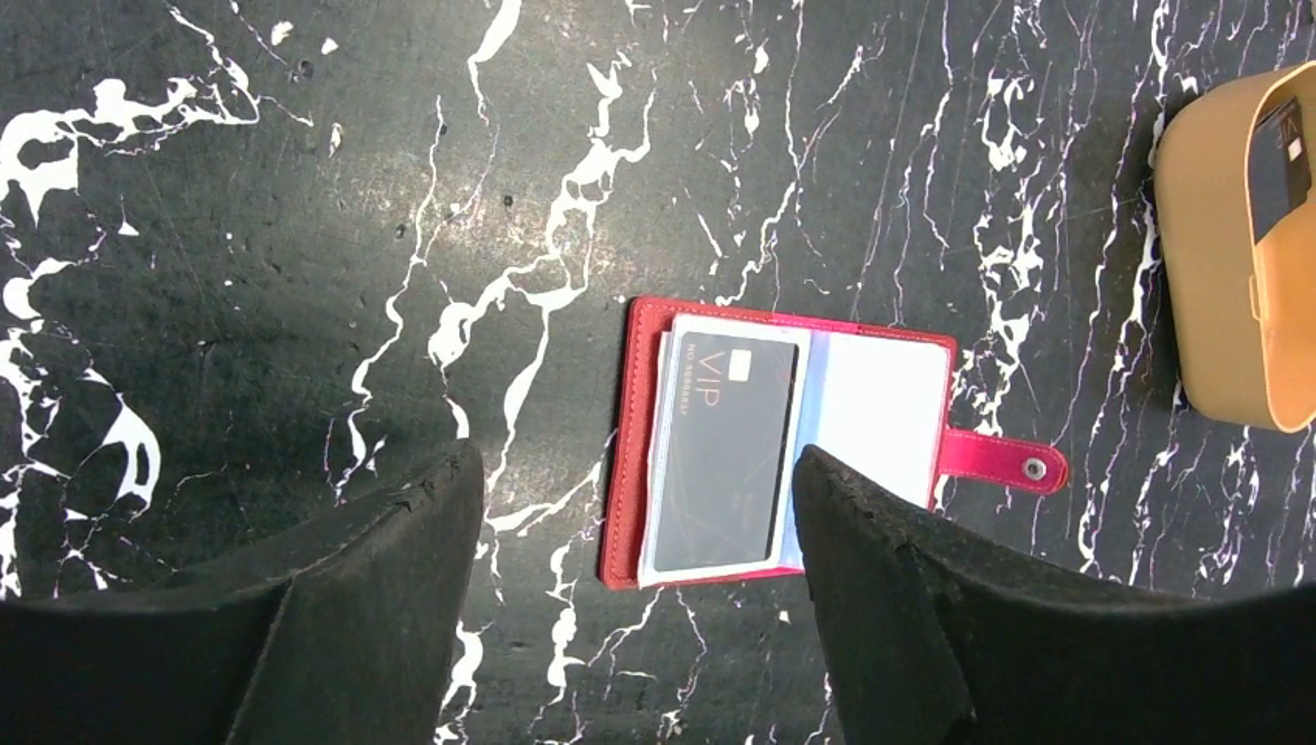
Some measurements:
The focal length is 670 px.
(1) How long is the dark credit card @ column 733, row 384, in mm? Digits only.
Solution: 84
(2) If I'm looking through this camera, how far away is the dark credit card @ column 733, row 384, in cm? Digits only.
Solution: 24.1
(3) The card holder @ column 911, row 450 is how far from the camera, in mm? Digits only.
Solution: 286
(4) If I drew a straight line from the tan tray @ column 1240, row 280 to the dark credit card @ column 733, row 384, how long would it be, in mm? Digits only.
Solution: 282
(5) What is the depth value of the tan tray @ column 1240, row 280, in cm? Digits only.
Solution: 32.8
